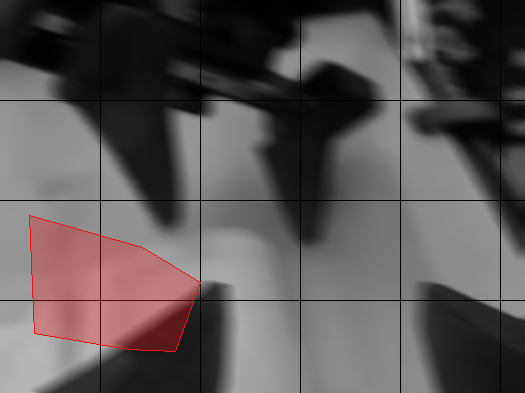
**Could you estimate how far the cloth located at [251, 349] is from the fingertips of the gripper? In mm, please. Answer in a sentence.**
Measured from the fingertips, the cloth located at [251, 349] is 101 mm away.

